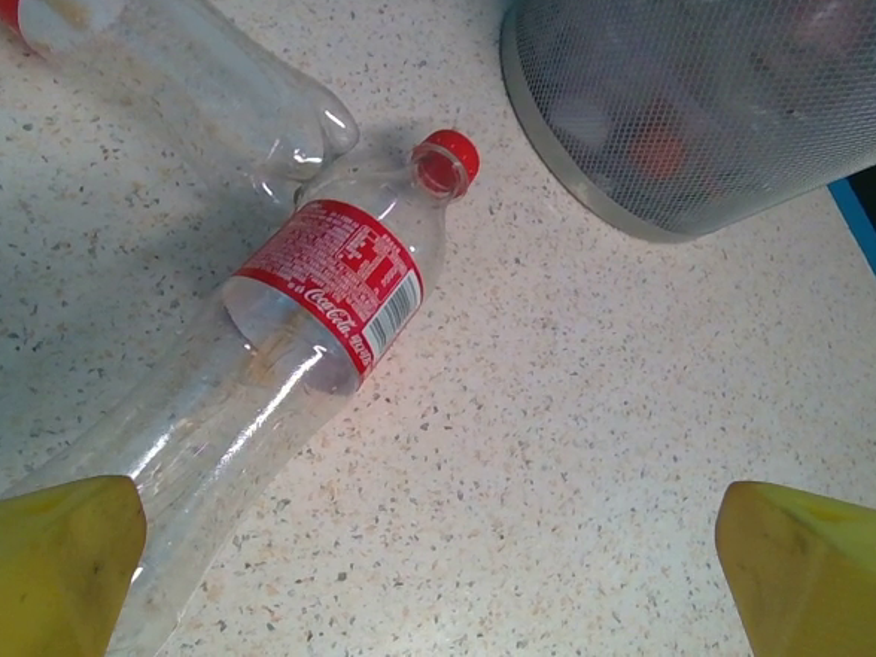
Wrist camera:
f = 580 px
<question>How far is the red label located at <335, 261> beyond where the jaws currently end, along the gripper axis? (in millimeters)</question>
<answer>115 mm</answer>
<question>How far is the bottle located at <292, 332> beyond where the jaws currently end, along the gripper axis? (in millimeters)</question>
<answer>91 mm</answer>
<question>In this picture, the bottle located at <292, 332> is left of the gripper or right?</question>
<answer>left</answer>
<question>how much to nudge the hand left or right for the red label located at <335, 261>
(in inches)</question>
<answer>1.3 in to the left</answer>
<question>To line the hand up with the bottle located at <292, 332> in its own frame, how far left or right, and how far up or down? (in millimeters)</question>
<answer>43 mm to the left / 21 mm down</answer>
